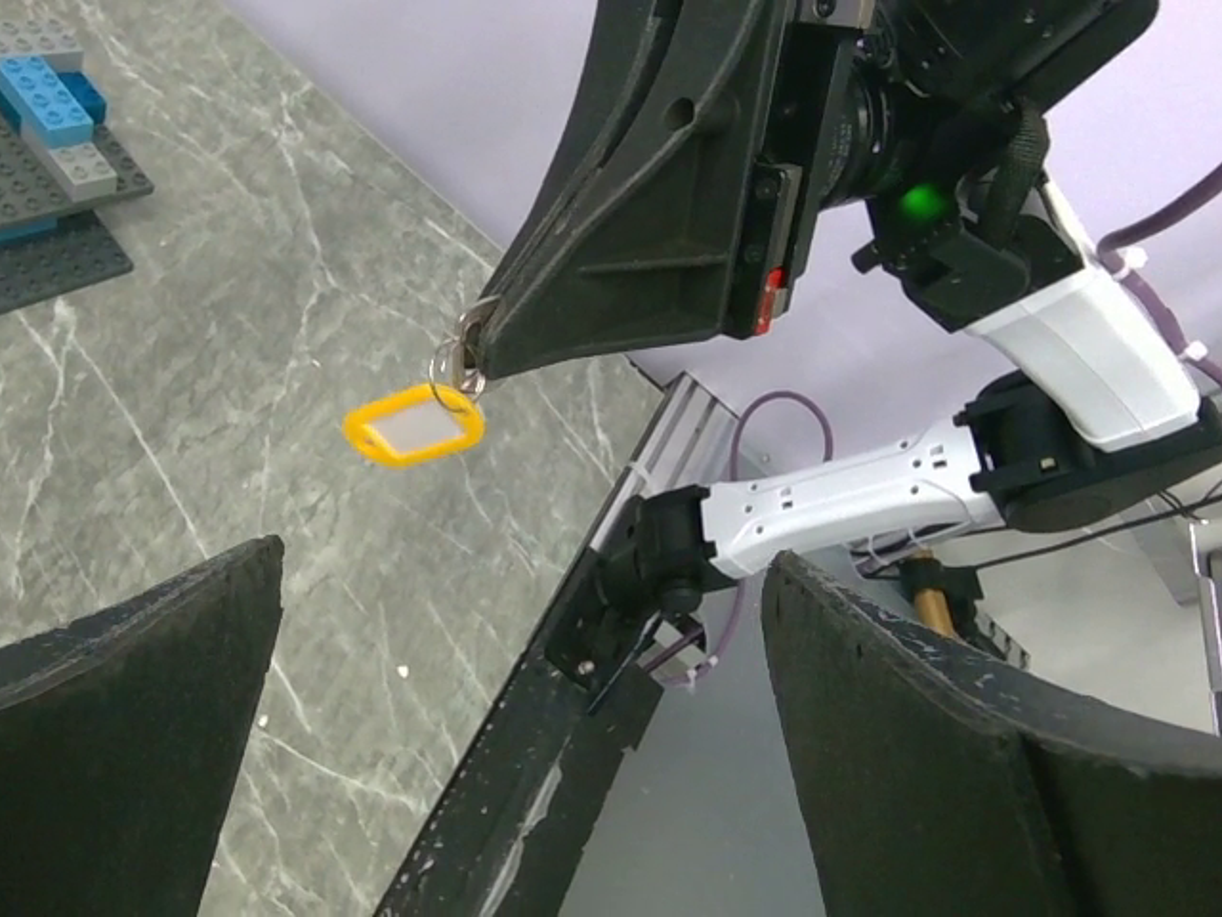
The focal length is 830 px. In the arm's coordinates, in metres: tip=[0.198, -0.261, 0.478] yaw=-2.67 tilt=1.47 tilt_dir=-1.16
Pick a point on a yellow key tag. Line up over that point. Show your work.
Yellow key tag: at (415, 425)
Where the gripper would land: (160, 850)
Offset right in the image ≈ -0.006 m, ignoring height (the point only appears right of the landing spot because of the viewpoint)
Offset up in the image ≈ 0.060 m
Image right, in the arm's axes = (cos(yaw), sin(yaw)) = (cos(-2.67), sin(-2.67)) = (-0.891, -0.454)
Image up, in the arm's axes = (-sin(yaw), cos(yaw)) = (0.454, -0.891)
Move = offset right * image right + offset up * image up = -0.006 * (-0.891, -0.454) + 0.060 * (0.454, -0.891) = (0.033, -0.051) m
Goal = tip + move = (0.198, -0.261) + (0.033, -0.051) = (0.231, -0.312) m
Length of the move = sqrt(0.033^2 + (-0.051)^2) = 0.061 m
Already lined up (within 0.02 m)? 0.061 >= 0.02, so no
